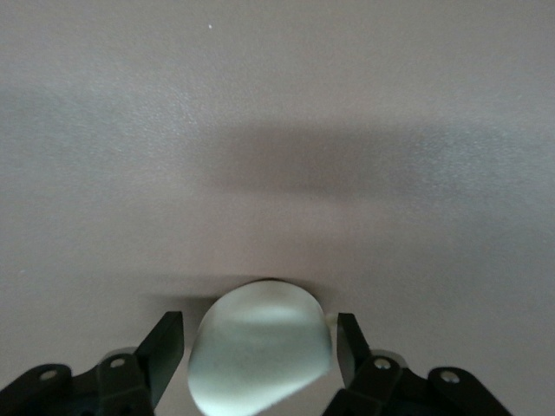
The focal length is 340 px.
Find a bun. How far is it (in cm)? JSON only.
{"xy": [261, 349], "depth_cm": 13.2}
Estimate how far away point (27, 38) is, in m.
0.131
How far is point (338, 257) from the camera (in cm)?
15.1
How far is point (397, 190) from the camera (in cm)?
14.6
